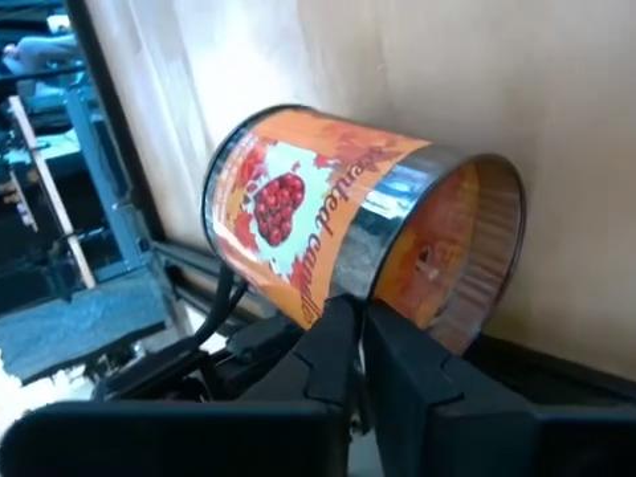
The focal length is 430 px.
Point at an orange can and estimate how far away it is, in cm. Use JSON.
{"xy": [351, 211], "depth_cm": 11.1}
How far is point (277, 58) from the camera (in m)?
0.208
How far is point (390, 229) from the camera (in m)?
0.102
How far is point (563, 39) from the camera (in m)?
0.111
